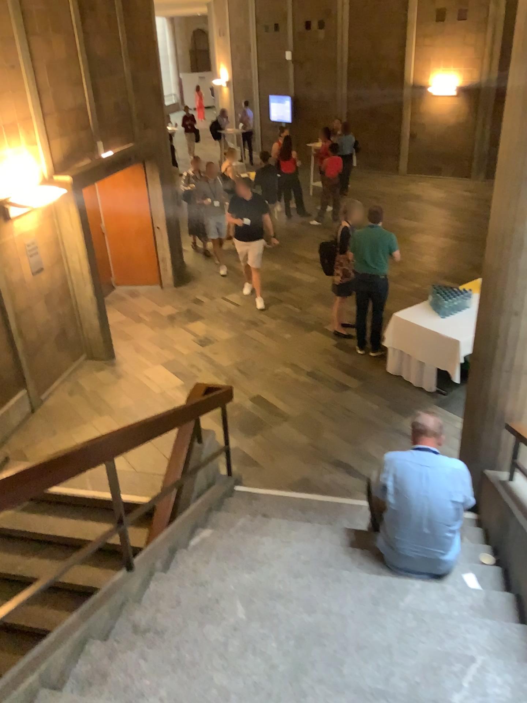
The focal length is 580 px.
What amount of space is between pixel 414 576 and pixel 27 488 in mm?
2174

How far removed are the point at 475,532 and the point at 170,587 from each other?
1963 mm

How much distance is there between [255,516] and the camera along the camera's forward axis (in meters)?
4.19

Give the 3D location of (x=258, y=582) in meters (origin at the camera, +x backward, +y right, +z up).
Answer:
(-3.20, -0.02, -1.31)

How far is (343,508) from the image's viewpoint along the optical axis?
4367mm

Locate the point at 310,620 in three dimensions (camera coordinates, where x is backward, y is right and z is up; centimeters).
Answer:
(-279, 23, -132)

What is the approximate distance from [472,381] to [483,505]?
2.91 feet

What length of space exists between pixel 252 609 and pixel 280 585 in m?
0.31

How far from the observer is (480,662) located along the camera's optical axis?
244 centimetres

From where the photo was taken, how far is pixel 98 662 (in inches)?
93.9

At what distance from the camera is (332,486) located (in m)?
4.72

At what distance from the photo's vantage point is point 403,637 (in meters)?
2.65

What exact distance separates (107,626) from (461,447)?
2.89m

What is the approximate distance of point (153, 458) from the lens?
3.08 meters

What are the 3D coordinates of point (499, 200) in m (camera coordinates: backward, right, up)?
(-3.71, 1.51, 0.91)

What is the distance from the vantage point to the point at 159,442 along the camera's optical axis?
3115 millimetres

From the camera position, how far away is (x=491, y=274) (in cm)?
385
